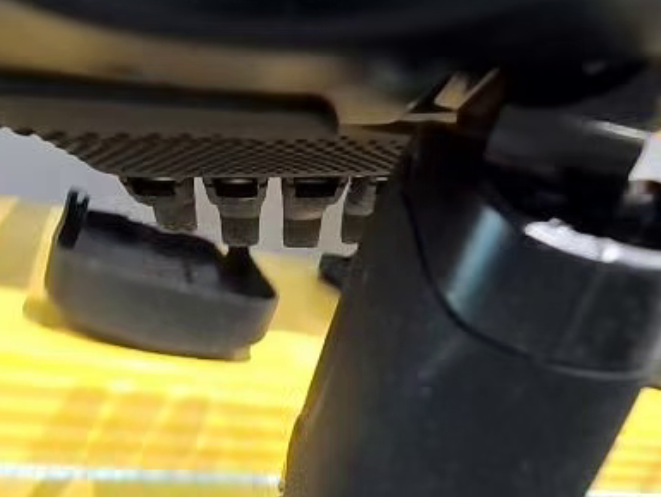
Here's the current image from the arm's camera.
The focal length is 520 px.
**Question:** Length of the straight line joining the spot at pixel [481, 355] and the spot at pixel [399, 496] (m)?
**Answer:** 0.025

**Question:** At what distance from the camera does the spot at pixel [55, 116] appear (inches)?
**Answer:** 2.5

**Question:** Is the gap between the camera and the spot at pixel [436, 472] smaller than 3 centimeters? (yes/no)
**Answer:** no

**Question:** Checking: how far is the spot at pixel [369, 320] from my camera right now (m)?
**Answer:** 0.076

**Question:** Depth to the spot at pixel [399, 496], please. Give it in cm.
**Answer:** 7.5

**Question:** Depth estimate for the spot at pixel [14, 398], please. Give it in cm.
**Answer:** 22.3

